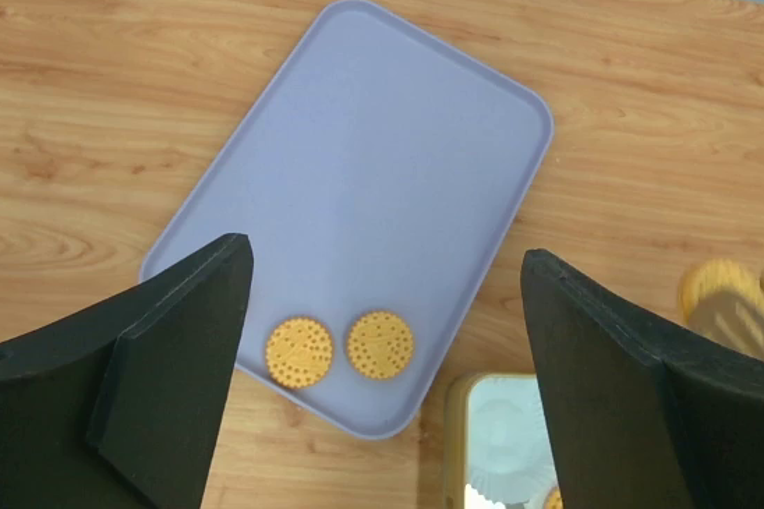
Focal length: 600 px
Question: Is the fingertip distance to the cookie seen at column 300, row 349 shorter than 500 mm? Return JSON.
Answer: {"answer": true}

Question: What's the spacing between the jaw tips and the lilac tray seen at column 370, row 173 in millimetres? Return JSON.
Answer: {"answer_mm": 330}

